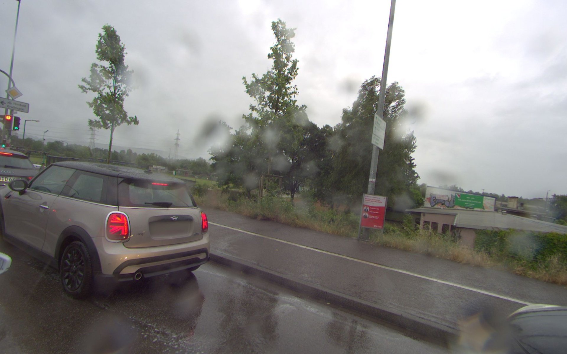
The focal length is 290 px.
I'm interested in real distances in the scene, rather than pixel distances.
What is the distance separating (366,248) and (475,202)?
50.2 metres

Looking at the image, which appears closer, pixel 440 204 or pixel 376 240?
pixel 376 240

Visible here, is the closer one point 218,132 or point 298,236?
point 298,236

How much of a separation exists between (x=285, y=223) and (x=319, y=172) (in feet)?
125

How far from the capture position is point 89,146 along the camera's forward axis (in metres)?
20.9

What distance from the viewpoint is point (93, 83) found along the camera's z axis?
16.2 meters

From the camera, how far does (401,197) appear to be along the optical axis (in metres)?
49.0

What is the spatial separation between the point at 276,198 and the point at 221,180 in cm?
3786

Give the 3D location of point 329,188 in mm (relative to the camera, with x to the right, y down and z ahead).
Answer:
(5536, 424, 36006)

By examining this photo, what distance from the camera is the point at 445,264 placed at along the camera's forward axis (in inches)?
250

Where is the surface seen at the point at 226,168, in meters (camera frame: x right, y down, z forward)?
(-8.55, -2.36, 42.90)

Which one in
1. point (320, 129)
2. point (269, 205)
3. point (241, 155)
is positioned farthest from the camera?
point (241, 155)

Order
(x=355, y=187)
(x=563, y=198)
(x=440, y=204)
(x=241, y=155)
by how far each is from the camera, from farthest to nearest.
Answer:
(x=563, y=198), (x=440, y=204), (x=241, y=155), (x=355, y=187)

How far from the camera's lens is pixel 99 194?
3182mm

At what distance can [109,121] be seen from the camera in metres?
17.0

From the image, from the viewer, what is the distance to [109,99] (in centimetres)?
1627

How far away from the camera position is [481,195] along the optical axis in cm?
4763

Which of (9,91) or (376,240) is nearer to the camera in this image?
(376,240)

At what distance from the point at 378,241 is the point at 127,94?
17728 millimetres

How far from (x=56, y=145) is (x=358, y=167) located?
26901 mm

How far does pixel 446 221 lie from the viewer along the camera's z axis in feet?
112

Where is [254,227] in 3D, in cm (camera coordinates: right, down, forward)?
(-84, 114, 811)

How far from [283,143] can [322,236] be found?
4437 millimetres
